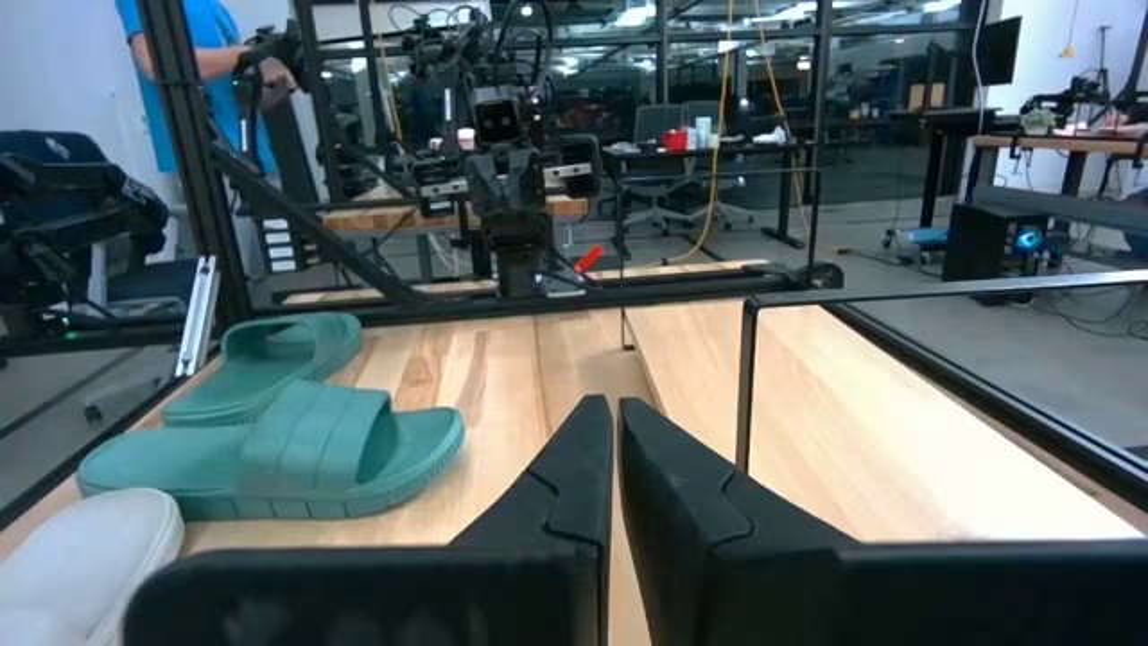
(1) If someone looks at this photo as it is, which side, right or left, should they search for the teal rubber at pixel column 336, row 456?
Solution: left
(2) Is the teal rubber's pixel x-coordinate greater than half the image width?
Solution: no
